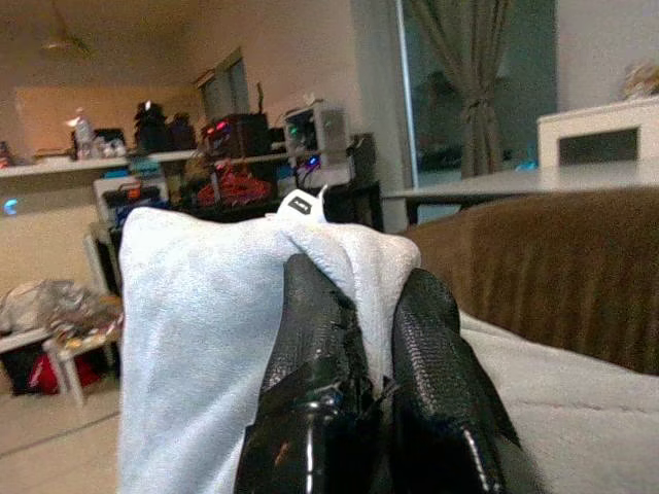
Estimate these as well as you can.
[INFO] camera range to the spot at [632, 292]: 0.560 metres
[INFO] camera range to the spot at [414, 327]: 0.068 metres
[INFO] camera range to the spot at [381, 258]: 0.084 metres
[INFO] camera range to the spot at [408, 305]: 0.073 metres
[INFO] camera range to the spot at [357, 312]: 0.072 metres
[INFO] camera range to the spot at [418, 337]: 0.066 metres
